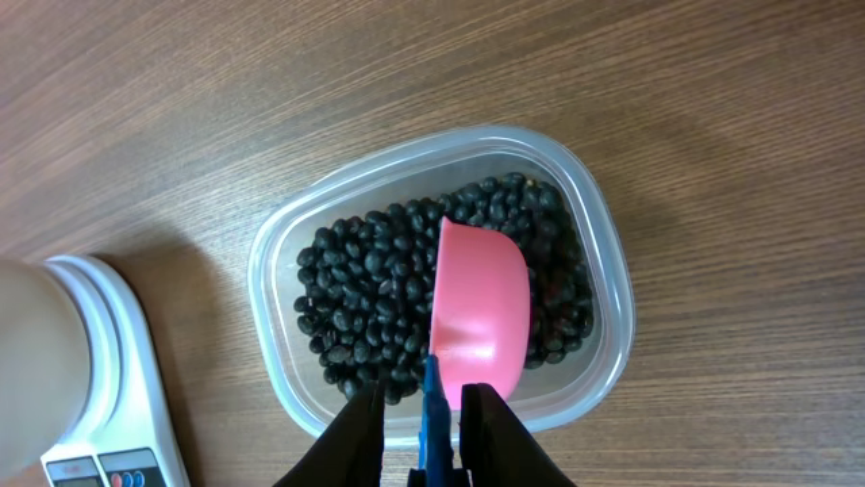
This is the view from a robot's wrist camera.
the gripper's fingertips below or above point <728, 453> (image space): above
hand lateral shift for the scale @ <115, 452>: 0.241 m left
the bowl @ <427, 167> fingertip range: 0.105 m
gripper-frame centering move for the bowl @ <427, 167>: 0.001 m left, 0.025 m up
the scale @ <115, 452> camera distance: 0.333 m
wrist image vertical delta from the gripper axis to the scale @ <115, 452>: 0.213 m down
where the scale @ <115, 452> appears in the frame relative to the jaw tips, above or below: below
